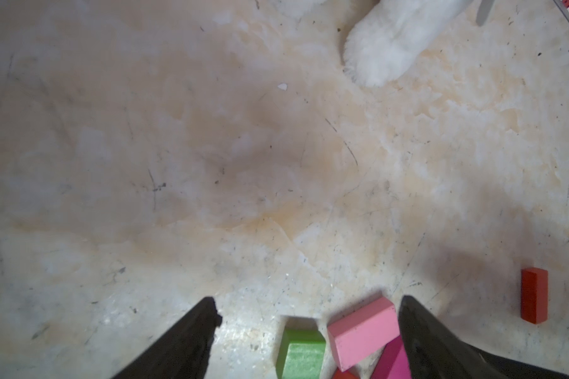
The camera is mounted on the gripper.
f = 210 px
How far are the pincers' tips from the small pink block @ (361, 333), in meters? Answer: approx 0.107 m
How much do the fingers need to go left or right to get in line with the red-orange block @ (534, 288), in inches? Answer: Probably 11.3 in right.
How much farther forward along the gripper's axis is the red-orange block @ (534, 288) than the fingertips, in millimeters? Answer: The red-orange block @ (534, 288): 121 mm.
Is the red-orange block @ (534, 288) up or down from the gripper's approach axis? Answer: Shift down.
